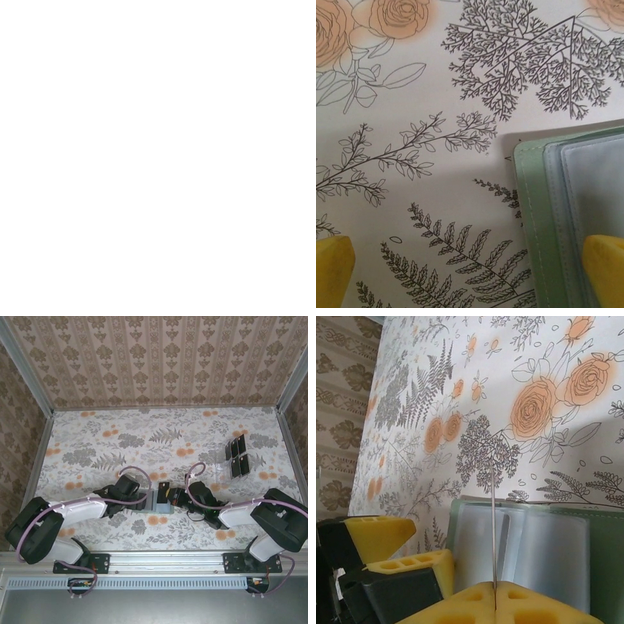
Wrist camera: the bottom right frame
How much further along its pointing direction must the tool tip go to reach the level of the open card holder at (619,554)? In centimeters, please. 2.7 cm.
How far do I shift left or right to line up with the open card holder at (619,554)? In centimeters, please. Right by 5.4 cm.
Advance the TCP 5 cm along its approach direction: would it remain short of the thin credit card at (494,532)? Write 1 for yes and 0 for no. 1
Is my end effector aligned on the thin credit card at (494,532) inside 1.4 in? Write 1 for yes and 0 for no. 1
